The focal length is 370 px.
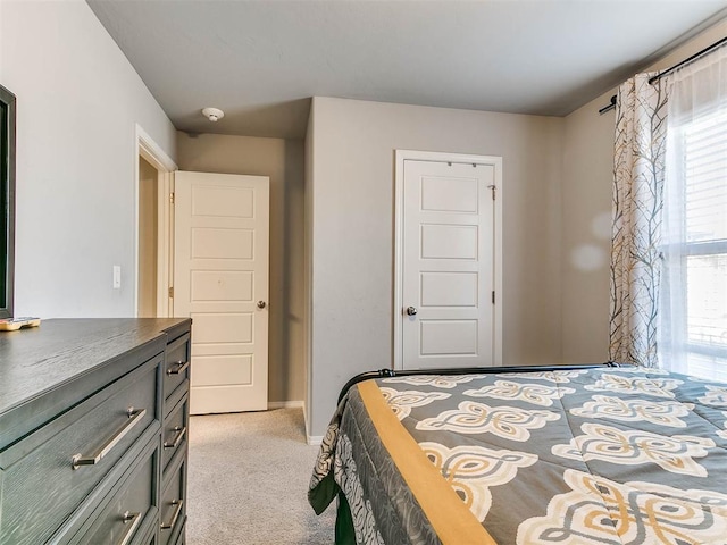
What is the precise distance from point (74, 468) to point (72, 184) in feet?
4.77

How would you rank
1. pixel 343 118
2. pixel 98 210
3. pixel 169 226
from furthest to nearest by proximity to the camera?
1. pixel 169 226
2. pixel 343 118
3. pixel 98 210

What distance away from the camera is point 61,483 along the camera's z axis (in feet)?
1.84

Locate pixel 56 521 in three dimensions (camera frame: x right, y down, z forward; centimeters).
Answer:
(-45, 37, 54)

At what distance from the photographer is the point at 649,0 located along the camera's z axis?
1.77 metres

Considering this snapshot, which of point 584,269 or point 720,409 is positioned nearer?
point 720,409

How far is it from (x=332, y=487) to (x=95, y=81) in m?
2.20

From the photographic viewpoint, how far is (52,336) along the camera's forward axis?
3.14 ft

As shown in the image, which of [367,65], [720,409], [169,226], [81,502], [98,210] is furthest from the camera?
[169,226]

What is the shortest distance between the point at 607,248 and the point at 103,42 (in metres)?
3.36

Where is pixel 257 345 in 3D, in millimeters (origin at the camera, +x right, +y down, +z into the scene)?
(-974, 672, 3365)

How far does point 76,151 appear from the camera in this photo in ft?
5.33

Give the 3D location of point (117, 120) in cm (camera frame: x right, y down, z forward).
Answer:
(-139, -86, 208)

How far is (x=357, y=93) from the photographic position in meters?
2.68

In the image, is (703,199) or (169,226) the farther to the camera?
(169,226)

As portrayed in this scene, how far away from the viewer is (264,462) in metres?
2.38

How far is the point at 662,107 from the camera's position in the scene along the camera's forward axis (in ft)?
7.05

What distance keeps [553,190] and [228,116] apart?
2.79 m

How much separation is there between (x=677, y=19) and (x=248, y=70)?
2.43m

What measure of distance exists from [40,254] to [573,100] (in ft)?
11.1

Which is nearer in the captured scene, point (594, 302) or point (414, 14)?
point (414, 14)

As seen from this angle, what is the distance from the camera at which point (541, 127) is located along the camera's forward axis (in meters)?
3.08

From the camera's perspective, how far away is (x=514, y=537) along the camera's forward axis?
22.1 inches
